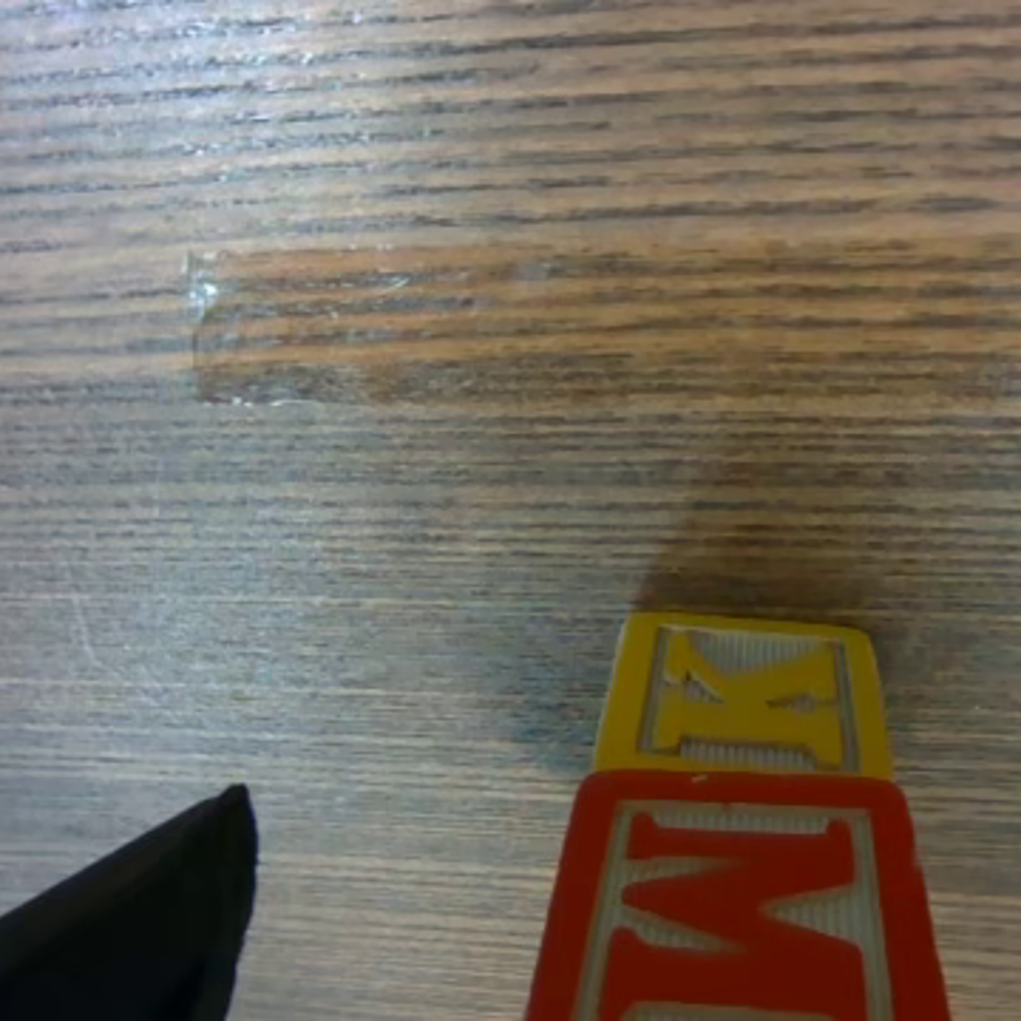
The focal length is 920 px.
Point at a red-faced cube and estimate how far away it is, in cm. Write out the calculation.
Location: (735, 903)
Edge pixels: (554, 896), (925, 896)
Size in the image = 925 - 554 = 371 px
True size ~ 3.0 cm
Depth = focal length * true size / size in the image = 920 * 3.0 / 371 = 7.4 cm
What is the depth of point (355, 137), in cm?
9.3
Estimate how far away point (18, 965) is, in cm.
6.1
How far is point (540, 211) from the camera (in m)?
0.094
